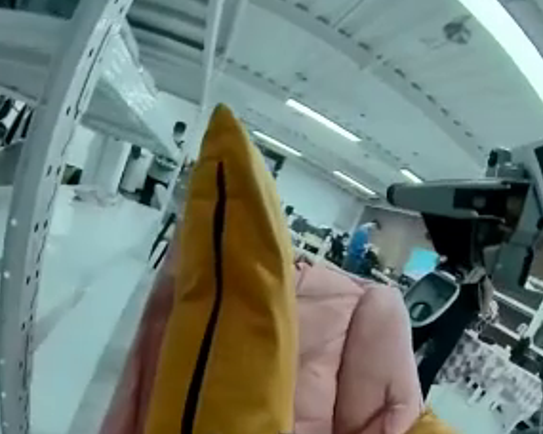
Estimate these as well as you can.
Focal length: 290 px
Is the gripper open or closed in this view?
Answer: It cannot be clearly determined.
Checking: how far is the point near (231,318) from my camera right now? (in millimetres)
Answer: 228 millimeters.
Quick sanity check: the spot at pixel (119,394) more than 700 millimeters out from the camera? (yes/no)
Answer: No.
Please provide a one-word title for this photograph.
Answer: Workspace
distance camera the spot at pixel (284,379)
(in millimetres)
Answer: 220 millimeters.
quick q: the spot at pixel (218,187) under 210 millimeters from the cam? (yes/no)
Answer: No.
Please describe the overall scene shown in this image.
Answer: The image presents a tilted, wide-angle view of a bright indoor workspace with a white ceiling and long strip lights. A yellow item with a dark line along it stands in the foreground before a pink, padded-looking item, with white metal shelving to the left and dark mechanical equipment to the right. Several people and assorted equipment are visible in the background.
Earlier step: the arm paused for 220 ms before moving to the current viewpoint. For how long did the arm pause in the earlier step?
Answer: The arm paused for 220 ms.
